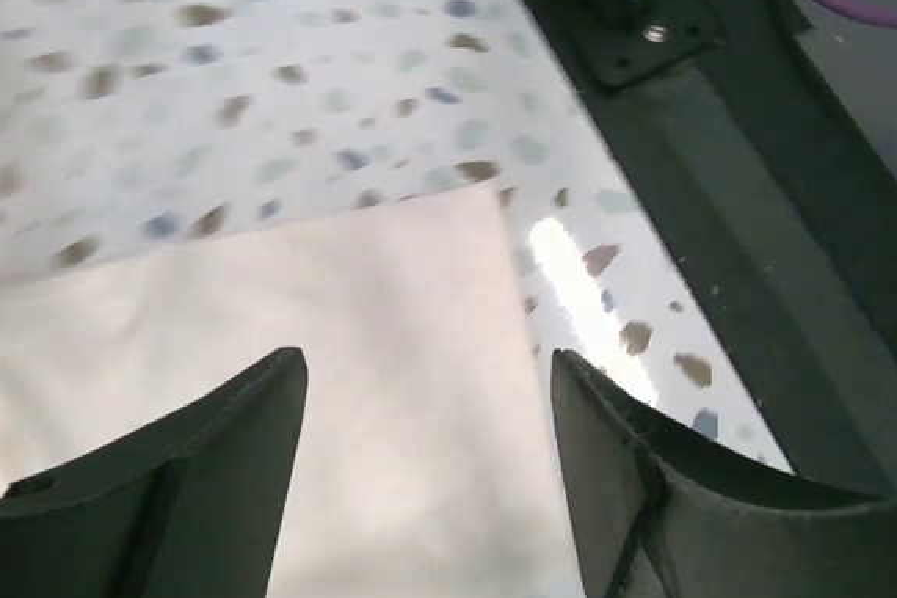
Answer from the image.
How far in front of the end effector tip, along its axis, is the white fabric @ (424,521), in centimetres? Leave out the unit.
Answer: 1.3
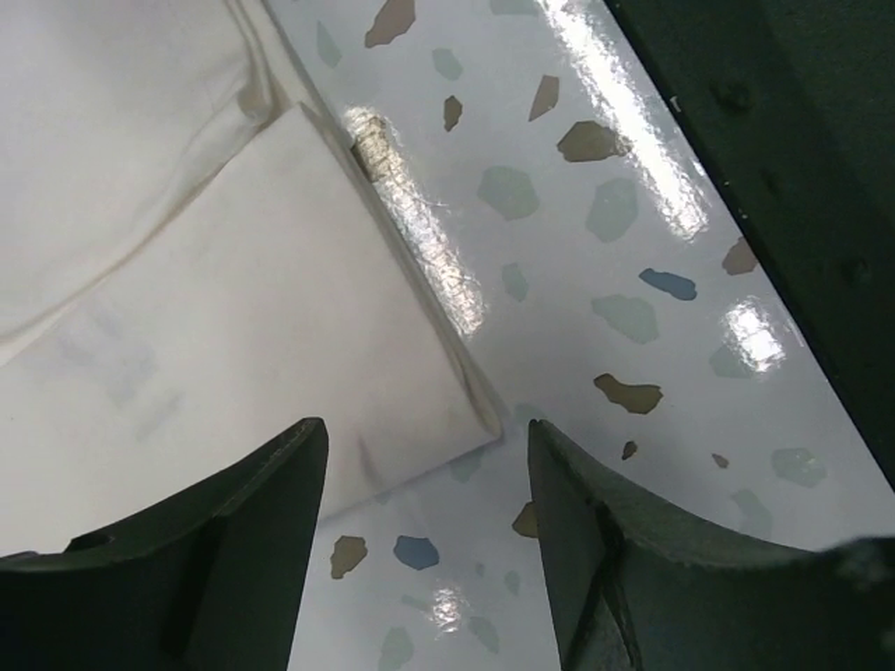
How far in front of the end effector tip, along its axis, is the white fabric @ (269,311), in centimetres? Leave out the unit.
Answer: 5.3
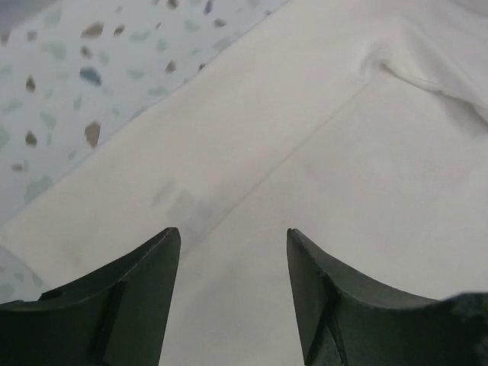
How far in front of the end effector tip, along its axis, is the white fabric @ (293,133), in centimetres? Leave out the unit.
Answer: 14.4
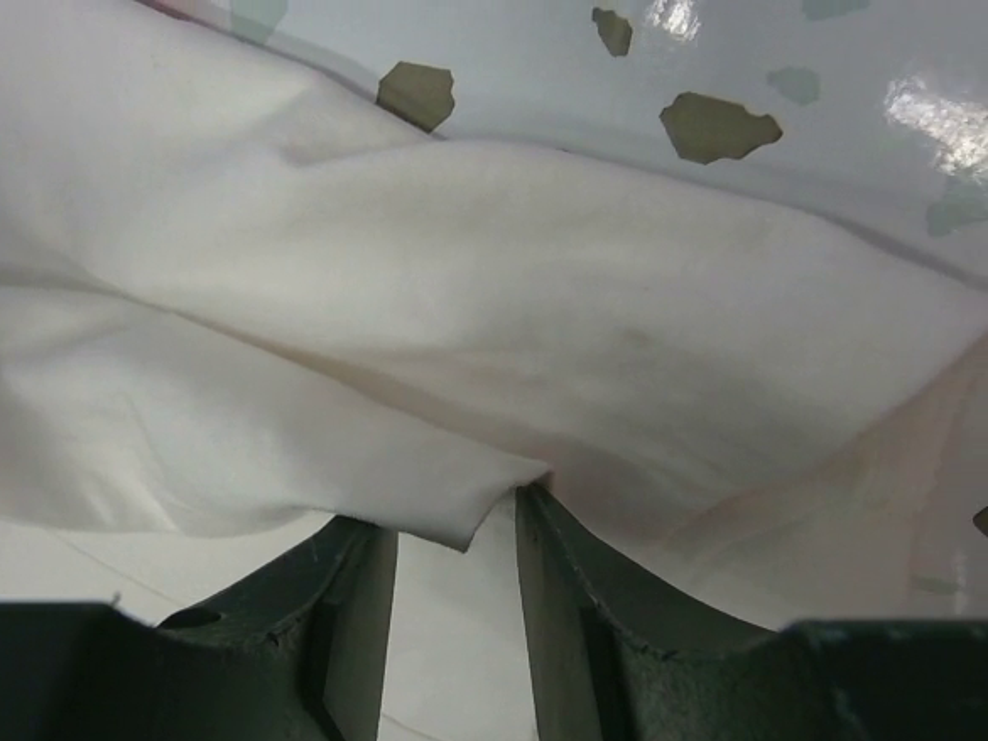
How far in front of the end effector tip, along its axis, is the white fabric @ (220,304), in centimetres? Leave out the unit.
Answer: 4.0
